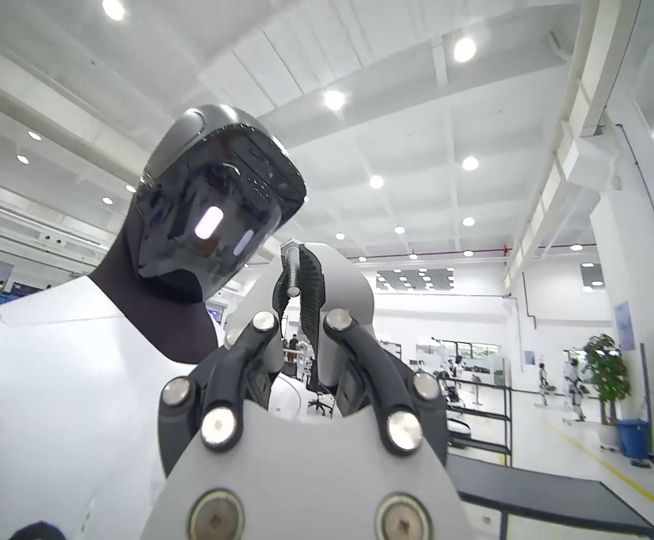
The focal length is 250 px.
nearer item, the surface at (315, 216) vs the surface at (544, 467): The surface at (544, 467)
range to the surface at (532, 350): 551 centimeters
range to the surface at (476, 367): 581 centimeters
the surface at (401, 290) camera depth: 749 centimeters
more remote of the surface at (281, 72) and the surface at (491, 337): The surface at (491, 337)
measured distance the surface at (315, 216) to the surface at (401, 290): 370 centimeters
